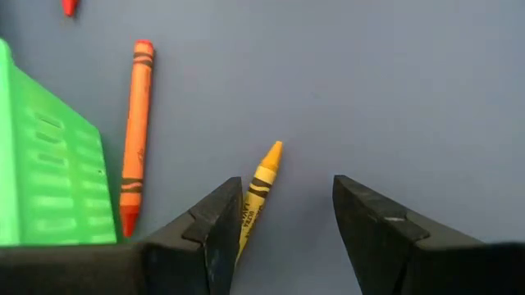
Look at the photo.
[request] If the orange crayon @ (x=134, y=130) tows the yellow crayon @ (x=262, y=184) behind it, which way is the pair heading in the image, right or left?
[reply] left
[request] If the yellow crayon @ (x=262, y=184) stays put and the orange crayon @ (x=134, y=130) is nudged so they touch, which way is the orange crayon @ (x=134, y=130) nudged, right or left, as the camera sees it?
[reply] right
